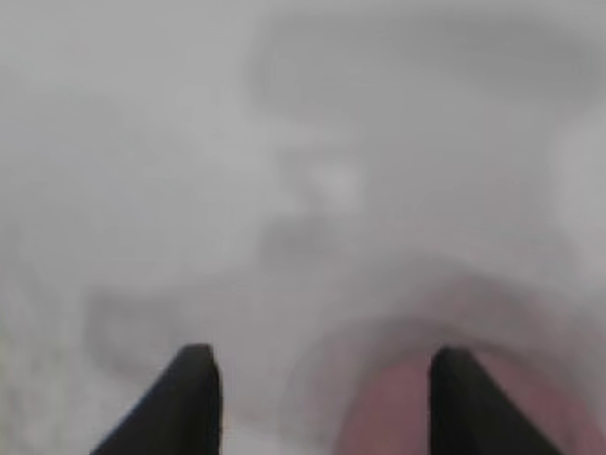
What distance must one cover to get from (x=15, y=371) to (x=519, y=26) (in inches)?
5.54

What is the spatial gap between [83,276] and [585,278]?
114 millimetres

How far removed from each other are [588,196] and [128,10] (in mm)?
111

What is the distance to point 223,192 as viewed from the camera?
0.214 m

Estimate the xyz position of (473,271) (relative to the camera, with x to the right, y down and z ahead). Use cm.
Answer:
(3.8, 1.0, 20.6)

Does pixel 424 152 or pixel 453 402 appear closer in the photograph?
pixel 453 402

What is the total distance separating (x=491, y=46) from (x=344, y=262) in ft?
0.190

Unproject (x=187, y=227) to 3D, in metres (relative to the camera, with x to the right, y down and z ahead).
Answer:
(-0.027, 0.000, 0.216)

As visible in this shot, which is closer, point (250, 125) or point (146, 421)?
point (146, 421)

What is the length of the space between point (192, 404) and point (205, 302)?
11.3 centimetres

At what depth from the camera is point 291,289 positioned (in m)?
0.214

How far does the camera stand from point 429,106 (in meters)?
0.204

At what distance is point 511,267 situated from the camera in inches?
8.05

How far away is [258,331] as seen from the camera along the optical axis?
21.6 cm

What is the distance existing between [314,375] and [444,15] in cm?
8.6

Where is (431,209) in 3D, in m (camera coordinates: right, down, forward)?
(0.029, -0.004, 0.207)

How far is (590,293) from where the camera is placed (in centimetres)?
20.2

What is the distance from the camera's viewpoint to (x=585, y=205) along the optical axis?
201 mm

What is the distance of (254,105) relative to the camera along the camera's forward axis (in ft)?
0.691

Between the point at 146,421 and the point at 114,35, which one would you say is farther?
the point at 114,35

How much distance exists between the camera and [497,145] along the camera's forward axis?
20.3 centimetres
